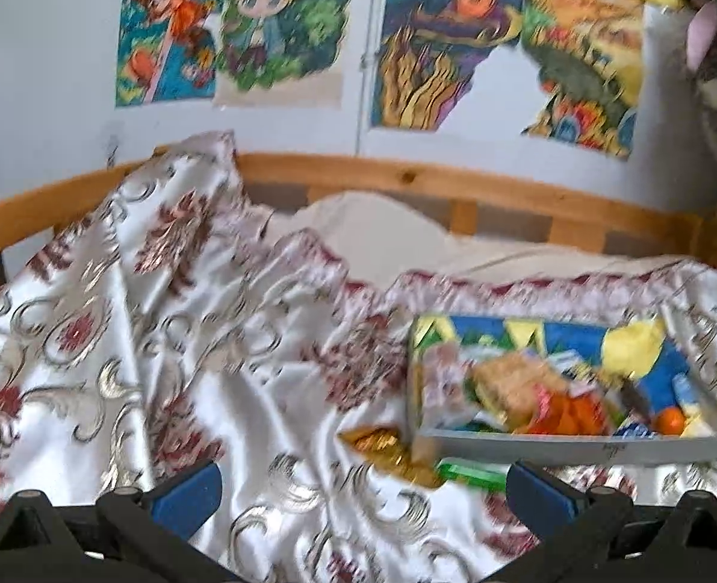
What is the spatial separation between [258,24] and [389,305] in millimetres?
621

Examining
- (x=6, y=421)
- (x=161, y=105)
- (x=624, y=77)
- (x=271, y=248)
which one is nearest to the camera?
(x=6, y=421)

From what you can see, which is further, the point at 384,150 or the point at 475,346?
the point at 384,150

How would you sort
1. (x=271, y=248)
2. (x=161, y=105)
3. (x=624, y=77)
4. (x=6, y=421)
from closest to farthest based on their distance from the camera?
(x=6, y=421) → (x=271, y=248) → (x=624, y=77) → (x=161, y=105)

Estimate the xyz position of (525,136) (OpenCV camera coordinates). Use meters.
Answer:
(0.319, -0.310, 0.791)

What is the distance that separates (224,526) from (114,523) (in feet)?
0.73

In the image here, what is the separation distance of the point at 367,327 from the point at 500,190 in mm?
395

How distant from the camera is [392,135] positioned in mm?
821

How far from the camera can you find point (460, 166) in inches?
32.51

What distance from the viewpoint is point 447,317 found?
1.924 feet

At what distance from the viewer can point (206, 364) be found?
40.6 cm

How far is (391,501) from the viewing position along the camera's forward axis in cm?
32.0

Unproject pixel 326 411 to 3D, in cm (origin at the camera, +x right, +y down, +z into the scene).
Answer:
(-3.1, 11.6, 42.2)

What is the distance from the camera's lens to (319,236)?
698 mm

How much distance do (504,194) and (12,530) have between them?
0.82 meters

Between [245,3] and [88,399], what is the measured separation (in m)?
0.81

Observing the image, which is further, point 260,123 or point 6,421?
point 260,123

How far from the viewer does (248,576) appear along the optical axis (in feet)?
0.77

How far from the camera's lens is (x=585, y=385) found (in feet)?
1.32

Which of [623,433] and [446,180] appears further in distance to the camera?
[446,180]

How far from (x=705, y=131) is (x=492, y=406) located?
770 mm

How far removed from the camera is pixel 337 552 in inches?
10.42

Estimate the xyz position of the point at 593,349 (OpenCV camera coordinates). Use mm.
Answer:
(318, 69, 544)
